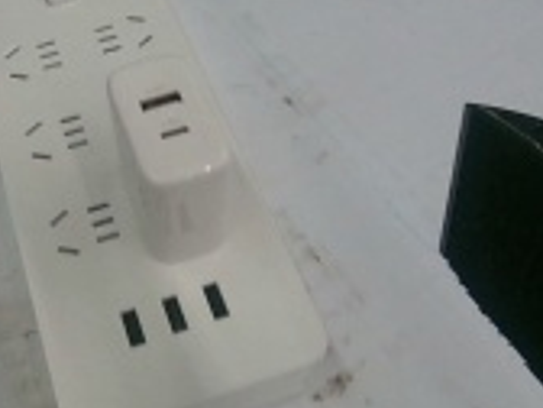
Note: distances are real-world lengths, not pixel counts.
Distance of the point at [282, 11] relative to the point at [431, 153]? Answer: 0.101 m
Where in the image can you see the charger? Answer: [172, 163]
